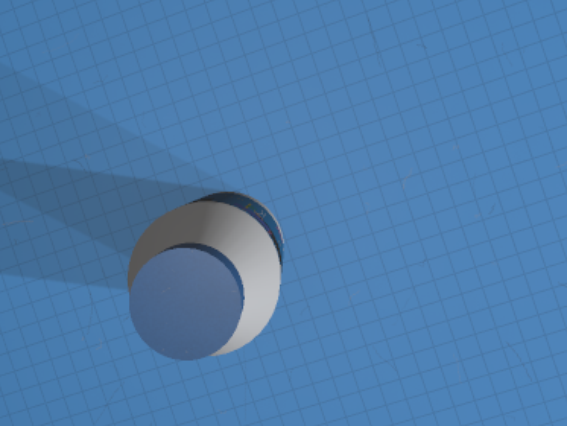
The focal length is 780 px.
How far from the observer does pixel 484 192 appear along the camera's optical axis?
33.9cm

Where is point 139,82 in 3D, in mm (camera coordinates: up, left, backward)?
(57, 63, -338)

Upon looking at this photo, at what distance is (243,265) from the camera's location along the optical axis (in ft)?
0.745

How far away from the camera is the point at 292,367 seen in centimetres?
34.5

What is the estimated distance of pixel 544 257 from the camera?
13.41 inches

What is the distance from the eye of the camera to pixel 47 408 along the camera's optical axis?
348mm

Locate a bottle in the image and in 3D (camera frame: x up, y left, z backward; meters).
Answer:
(201,280), at (-0.018, 0.022, -0.205)

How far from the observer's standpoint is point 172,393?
34.7cm

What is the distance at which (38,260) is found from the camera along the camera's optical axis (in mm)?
343

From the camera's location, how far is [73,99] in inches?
13.32
